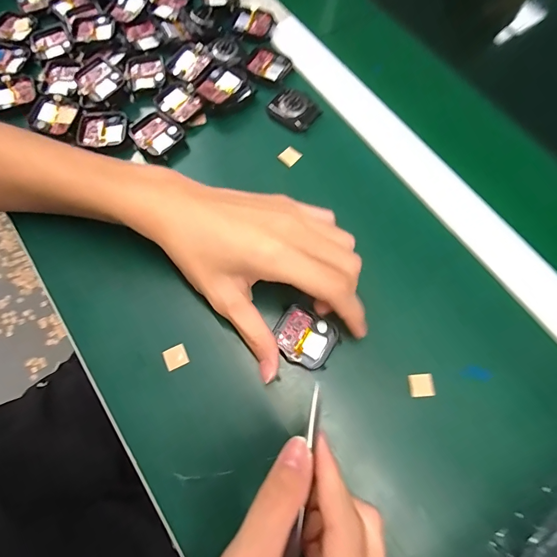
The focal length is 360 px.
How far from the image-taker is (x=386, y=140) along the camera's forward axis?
0.352 m

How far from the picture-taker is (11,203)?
0.282 m

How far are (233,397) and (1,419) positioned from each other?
298mm

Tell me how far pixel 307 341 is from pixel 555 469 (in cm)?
18.7

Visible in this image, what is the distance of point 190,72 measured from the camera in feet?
1.126

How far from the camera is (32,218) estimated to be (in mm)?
294

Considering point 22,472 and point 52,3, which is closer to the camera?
point 22,472

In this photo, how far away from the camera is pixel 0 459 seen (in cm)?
33.5

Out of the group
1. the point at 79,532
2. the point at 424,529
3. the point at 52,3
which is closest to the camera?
the point at 424,529

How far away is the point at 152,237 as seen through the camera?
25.2 centimetres

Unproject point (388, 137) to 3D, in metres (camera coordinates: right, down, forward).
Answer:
(0.107, -0.137, 0.350)

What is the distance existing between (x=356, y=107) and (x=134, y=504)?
452mm

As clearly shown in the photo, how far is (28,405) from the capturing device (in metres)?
0.394

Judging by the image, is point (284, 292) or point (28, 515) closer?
point (284, 292)

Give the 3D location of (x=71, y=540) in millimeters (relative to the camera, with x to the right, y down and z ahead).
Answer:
(-187, 237, 325)

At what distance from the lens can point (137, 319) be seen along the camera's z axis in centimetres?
27.4

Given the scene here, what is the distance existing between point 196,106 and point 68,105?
11.6 centimetres

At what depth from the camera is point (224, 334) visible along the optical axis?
26.7cm

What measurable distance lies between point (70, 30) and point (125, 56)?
0.227 feet

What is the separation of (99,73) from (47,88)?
54mm

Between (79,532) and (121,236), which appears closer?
(121,236)

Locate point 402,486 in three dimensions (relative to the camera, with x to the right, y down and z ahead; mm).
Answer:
(81, 136, 236)

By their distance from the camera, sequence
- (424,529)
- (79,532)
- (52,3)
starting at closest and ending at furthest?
(424,529)
(79,532)
(52,3)
